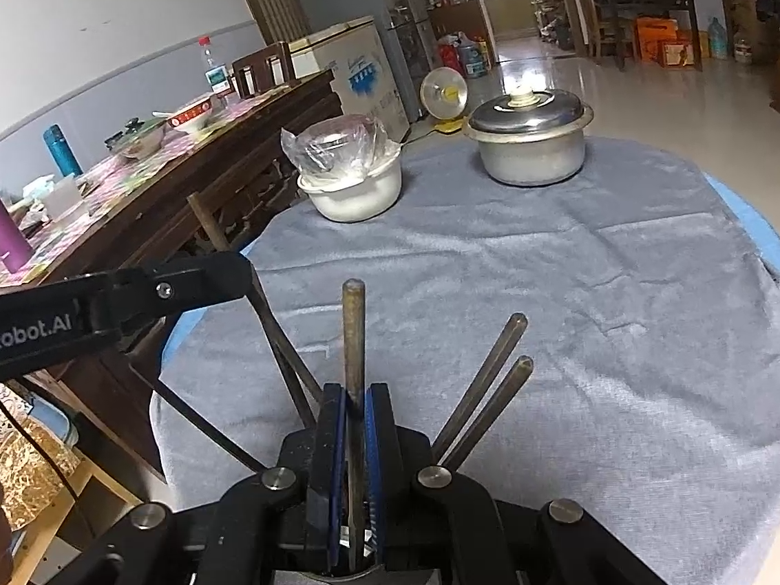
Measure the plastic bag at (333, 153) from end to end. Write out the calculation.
True size ≈ 16.5 cm
Endpoints: (293, 163), (391, 140)
Size in the image = √((391 − 293)² + (163 − 140)²) = 101 px
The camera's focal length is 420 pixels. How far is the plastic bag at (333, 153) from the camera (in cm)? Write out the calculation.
Depth = focal length × true size / size in the image = 420 × 16.5 / 101 = 68.6 cm
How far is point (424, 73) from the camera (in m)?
3.16
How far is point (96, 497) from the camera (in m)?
1.09
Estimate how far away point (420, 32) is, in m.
3.21
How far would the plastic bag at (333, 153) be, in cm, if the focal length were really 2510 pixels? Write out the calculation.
Depth = focal length × true size / size in the image = 2510 × 16.5 / 101 = 410.0 cm
